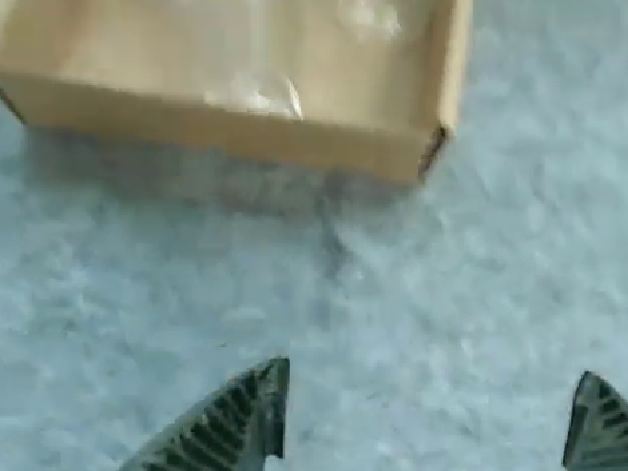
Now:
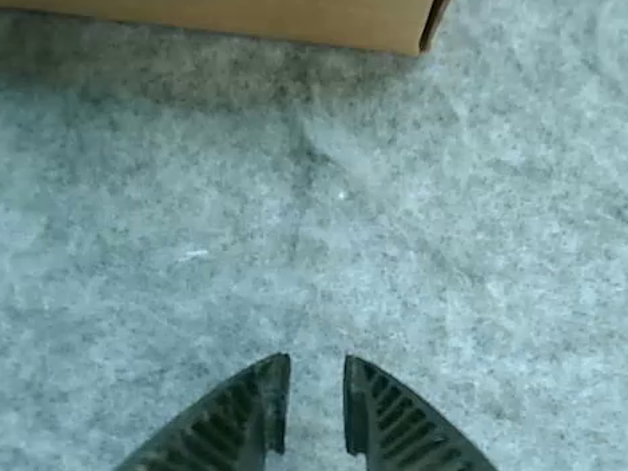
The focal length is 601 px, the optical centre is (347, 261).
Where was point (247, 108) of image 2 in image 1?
[295, 214]
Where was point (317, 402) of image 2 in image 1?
[336, 421]
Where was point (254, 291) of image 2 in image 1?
[295, 340]
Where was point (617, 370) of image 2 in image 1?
[554, 407]
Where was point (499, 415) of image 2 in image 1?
[466, 434]
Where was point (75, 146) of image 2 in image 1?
[170, 235]
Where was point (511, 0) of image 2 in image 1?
[480, 149]
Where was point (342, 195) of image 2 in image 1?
[360, 276]
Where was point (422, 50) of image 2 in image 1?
[418, 179]
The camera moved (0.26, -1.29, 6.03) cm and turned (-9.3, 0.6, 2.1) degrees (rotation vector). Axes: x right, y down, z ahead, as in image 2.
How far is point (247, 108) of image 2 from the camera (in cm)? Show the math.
Match in image 1: (295, 214)
Lens distortion: small
With the camera's turn undone = (295, 214) rotated by (9.3, -0.6, -2.1) degrees = (284, 116)
Shift in x = 284 − 247 = 37 px
Pixels from centre = 284 − 347 = -63 px
Depth = (focal length × move right − pixels from centre × move ahead) / shift = (601 × 0.26 − (-63) × 6.03) / 37 = (156.26 − (-379.89)) / 37 = 536.15 / 37 = 14.5 cm
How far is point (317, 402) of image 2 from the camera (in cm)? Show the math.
Match in image 1: (336, 421)
Lens distortion: small
With the camera's turn undone = (336, 421) rotated by (9.3, -0.6, -2.1) degrees = (334, 320)
Shift in y = 320 − 402 = -82 px
Pixels from centre = 320 − 261 = 59 px
Depth = (focal length × move down − pixels from centre × move ahead) / shift = (601 × (-1.29) − 59 × 6.03) / (-82) = (-775.29 − 355.77) / (-82) = -1131.06 / (-82) = 13.8 cm
